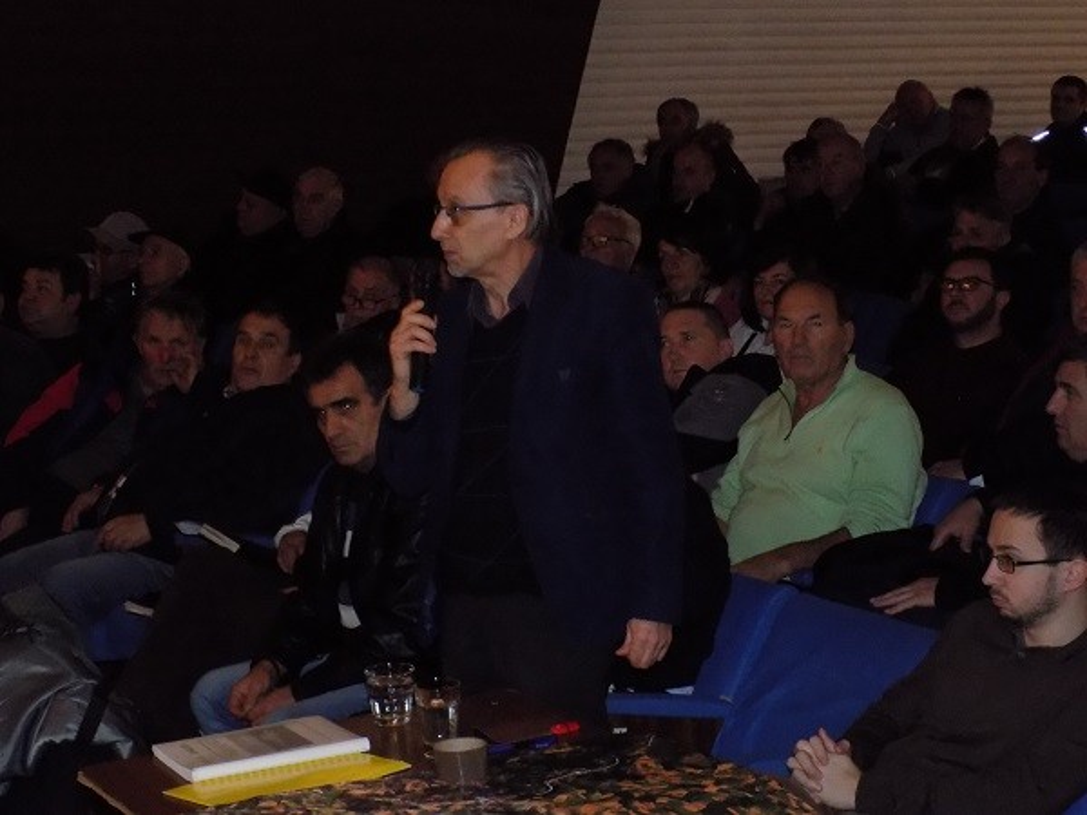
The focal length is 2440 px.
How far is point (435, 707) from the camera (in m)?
3.73
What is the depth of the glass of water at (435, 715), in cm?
377.0
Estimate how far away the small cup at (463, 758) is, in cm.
358.0
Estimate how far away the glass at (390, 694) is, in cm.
386.0
